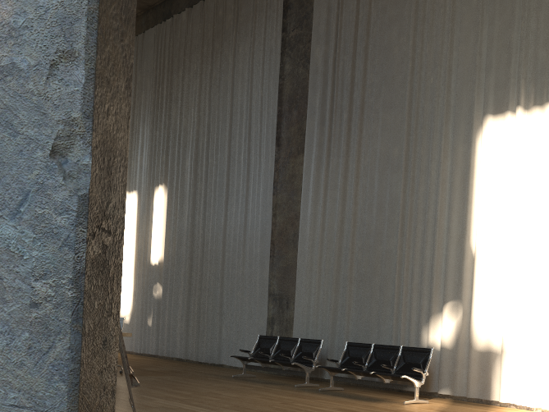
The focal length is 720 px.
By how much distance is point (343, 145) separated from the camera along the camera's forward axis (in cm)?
1380

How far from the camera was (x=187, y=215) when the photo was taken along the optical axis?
696 inches

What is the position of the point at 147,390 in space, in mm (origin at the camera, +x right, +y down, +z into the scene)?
(-1846, 2643, 10165)

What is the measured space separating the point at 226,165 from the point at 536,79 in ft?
24.7

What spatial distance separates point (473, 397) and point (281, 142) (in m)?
7.03

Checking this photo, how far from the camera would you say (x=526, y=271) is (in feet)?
34.4

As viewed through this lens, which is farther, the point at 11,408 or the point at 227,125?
the point at 227,125

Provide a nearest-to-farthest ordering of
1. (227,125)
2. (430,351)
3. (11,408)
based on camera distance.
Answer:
(11,408)
(430,351)
(227,125)

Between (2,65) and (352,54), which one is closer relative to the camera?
(2,65)

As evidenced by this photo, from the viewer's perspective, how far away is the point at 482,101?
1168cm

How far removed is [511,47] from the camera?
11.4 meters

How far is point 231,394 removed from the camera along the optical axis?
1023 cm

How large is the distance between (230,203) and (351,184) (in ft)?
12.3

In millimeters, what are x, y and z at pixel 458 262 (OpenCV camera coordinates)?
(2913, 888, 11437)

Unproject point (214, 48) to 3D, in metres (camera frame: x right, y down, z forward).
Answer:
(-1.40, -3.62, 17.77)

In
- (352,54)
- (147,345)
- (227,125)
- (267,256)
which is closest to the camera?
(352,54)

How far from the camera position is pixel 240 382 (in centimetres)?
1223

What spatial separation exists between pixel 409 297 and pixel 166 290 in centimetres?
777

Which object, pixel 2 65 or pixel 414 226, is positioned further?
pixel 414 226

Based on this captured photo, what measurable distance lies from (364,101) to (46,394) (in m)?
12.4

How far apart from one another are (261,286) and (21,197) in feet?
44.5

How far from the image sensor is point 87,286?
5.49ft

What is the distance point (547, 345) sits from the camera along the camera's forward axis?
997 centimetres
